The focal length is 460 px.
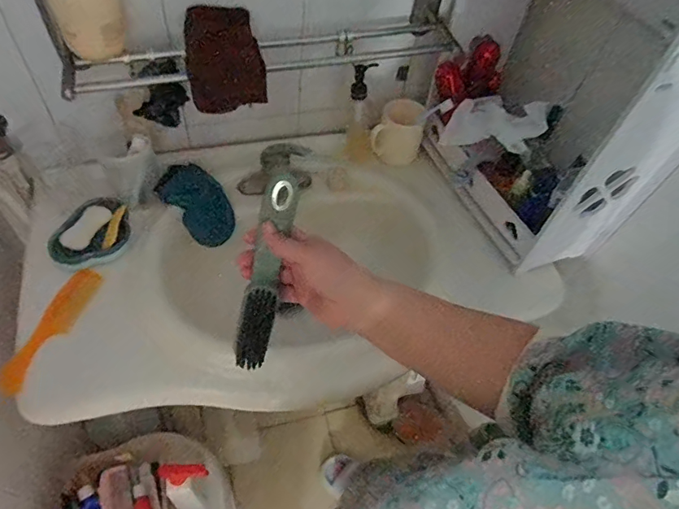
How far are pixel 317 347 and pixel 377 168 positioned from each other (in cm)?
38.7

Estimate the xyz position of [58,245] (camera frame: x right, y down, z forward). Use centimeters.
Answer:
(-41.5, -1.4, 66.1)

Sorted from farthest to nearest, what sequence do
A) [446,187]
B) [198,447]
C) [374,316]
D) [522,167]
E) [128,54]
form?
1. [198,447]
2. [446,187]
3. [522,167]
4. [128,54]
5. [374,316]

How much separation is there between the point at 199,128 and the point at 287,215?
46.5cm

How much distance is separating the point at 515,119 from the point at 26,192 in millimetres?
794

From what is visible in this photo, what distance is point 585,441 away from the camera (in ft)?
0.949

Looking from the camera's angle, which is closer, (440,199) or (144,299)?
(144,299)

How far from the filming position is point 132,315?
25.48 inches

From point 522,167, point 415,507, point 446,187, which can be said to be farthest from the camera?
point 446,187

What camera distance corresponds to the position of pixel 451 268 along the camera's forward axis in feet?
2.729

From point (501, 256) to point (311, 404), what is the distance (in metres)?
0.393

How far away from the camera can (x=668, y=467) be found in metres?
0.222

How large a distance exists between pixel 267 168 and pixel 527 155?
1.334ft

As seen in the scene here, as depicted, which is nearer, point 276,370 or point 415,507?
point 415,507

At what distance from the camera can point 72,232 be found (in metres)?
0.672

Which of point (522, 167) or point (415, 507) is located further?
point (522, 167)

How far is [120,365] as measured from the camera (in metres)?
0.616

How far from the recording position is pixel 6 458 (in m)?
0.728

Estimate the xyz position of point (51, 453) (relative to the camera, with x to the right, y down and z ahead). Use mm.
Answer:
(-513, 354, 797)

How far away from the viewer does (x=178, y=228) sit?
71.5 centimetres

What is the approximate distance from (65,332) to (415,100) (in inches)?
26.99

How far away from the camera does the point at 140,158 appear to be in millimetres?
716

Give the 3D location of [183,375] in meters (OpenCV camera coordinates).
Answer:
(-0.211, 0.163, 0.614)
